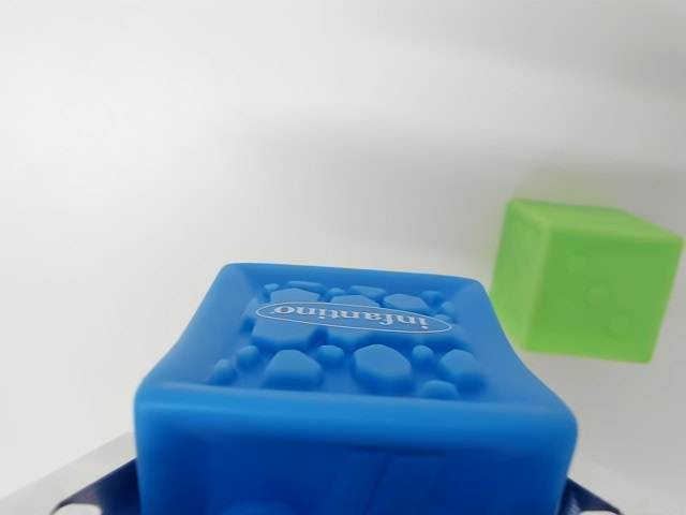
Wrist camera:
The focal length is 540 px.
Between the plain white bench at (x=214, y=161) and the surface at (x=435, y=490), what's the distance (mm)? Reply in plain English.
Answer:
The surface at (x=435, y=490) lies at a distance from the plain white bench at (x=214, y=161) of about 205 millimeters.
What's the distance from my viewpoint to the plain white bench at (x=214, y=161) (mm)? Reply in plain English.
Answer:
The plain white bench at (x=214, y=161) has a depth from the camera of 249 millimeters.
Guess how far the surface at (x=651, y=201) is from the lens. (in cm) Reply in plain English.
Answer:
In this image, the depth of the surface at (x=651, y=201) is roughly 25.4 centimeters.
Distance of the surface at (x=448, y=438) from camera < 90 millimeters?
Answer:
Yep.
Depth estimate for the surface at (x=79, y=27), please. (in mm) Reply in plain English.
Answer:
Looking through the camera, the surface at (x=79, y=27) is about 234 millimeters away.
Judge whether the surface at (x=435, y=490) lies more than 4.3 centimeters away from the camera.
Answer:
Yep.
